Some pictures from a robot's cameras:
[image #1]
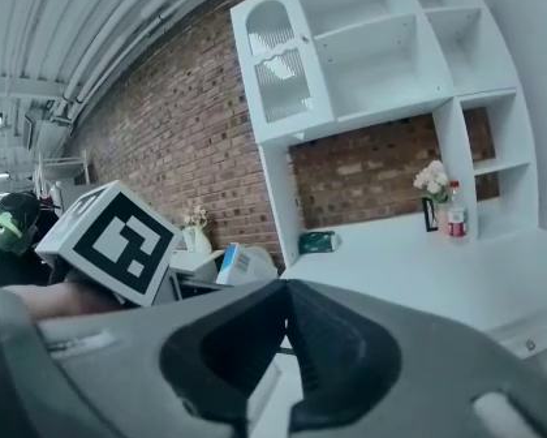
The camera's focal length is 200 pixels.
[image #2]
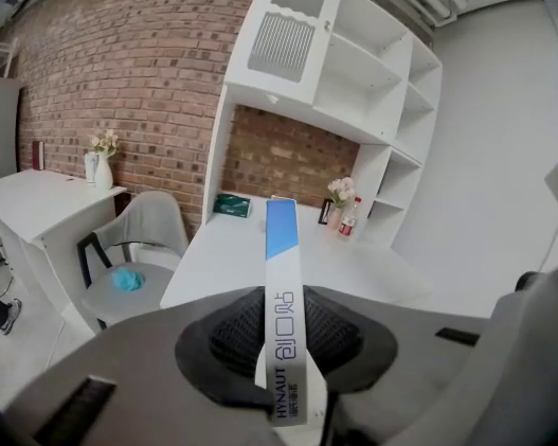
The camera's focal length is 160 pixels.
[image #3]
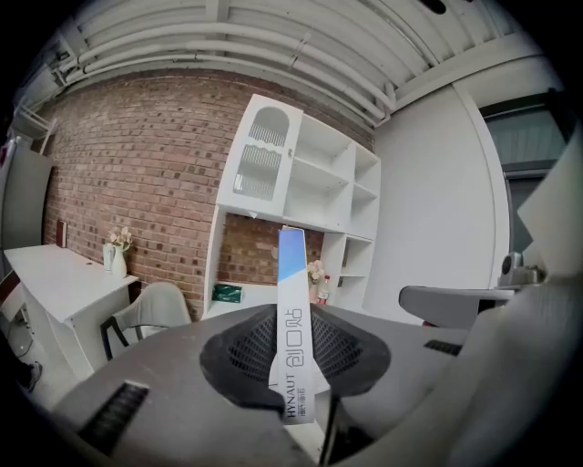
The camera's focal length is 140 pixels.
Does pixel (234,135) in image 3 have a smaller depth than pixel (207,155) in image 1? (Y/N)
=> Y
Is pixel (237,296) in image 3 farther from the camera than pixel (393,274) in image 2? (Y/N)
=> Y
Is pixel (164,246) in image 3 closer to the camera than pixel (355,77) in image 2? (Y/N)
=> N
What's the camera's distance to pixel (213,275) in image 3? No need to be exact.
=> Around 70 centimeters
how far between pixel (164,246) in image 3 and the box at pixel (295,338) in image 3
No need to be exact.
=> Around 107 centimeters
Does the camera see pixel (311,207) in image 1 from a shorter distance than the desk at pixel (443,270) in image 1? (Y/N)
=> N
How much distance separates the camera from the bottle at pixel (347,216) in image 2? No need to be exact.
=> Around 77 centimeters
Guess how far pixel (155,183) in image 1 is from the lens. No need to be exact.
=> Around 153 centimeters
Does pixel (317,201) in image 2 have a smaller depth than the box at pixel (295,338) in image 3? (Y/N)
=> N
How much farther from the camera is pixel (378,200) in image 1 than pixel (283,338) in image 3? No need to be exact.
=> 82 centimeters
